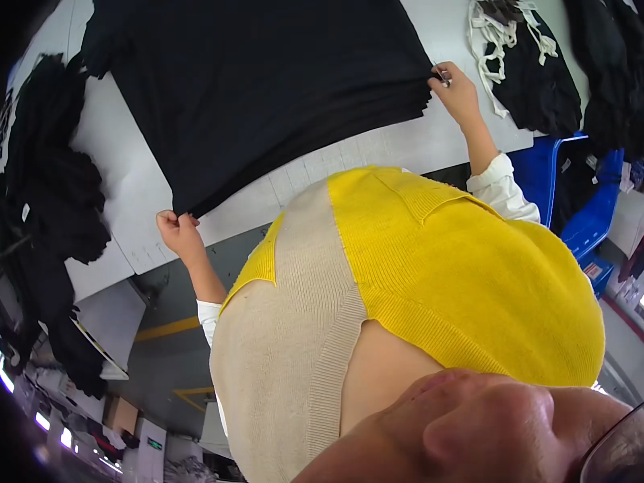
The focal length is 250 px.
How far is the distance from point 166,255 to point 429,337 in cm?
62.2

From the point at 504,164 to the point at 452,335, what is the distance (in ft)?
1.05

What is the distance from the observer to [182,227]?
0.36 metres

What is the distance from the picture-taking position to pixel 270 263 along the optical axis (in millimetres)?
234

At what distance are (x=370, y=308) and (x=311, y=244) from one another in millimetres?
87

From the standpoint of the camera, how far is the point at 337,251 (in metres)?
0.22

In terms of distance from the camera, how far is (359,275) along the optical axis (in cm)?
19.9

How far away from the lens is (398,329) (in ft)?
0.52

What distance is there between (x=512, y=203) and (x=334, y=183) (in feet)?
0.90

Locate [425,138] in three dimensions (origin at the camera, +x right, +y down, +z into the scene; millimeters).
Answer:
(217, -221, 463)

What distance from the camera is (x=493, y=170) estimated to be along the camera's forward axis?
306 millimetres

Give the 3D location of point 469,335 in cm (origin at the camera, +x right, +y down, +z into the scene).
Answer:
(10.0, 6.7, 14.1)

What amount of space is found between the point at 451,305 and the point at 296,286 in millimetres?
128

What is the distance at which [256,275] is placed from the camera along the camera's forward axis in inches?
9.09

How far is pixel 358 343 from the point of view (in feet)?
0.54

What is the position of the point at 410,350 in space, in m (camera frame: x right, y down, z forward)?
(0.057, 0.074, 0.148)

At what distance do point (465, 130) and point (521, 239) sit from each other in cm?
25.6

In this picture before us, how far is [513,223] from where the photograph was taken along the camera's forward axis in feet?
0.57
